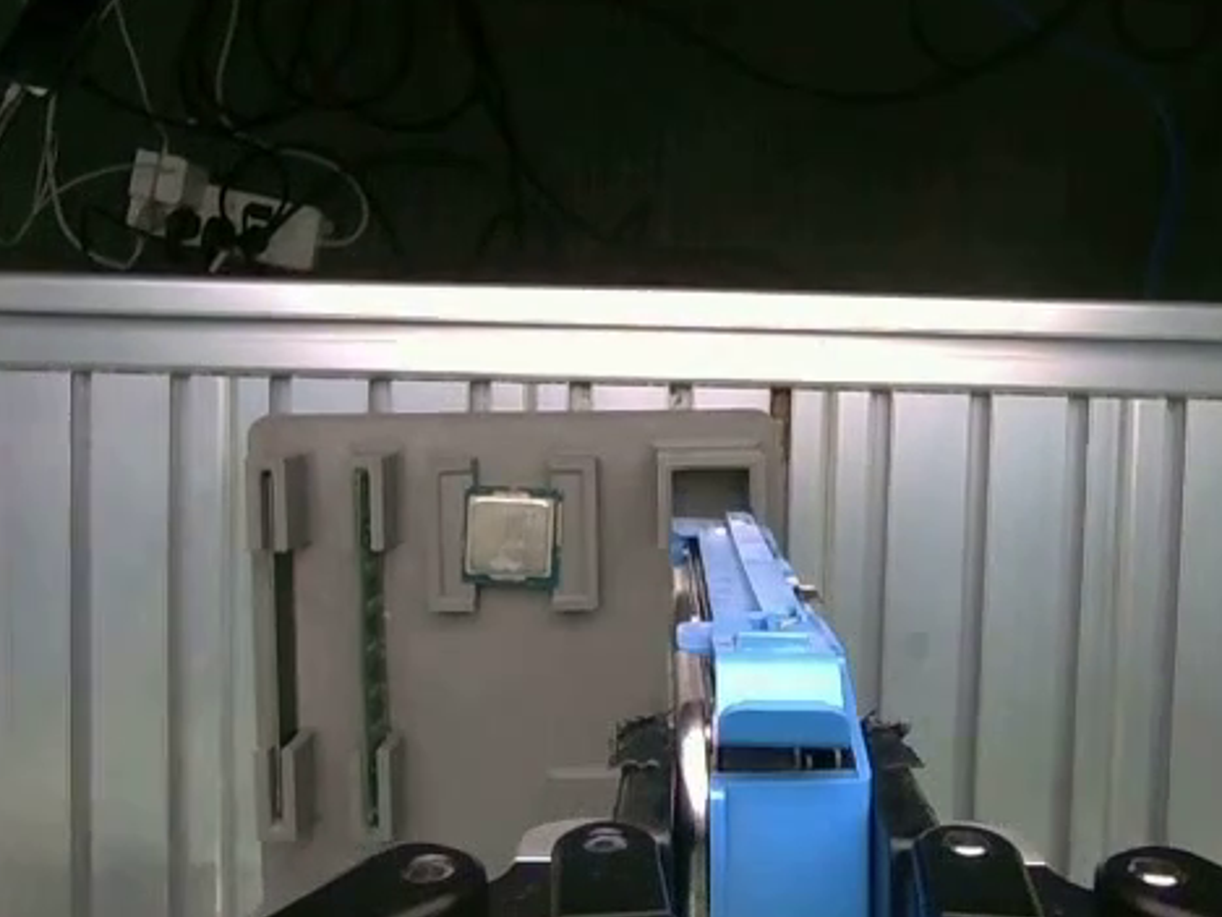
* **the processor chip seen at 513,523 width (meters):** 0.035
